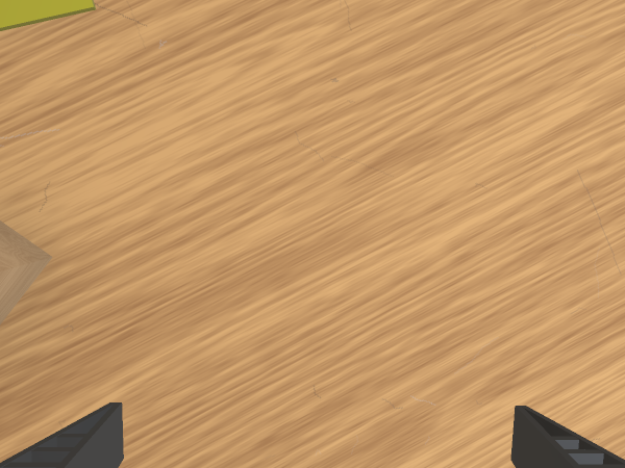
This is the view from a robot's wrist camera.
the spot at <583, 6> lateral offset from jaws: 12.5 centimetres right
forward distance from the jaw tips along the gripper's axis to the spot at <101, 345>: 9.2 centimetres
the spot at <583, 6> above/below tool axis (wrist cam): 14.7 centimetres up
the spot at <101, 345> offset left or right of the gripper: 9.4 centimetres left
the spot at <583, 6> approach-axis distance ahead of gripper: 12.1 centimetres
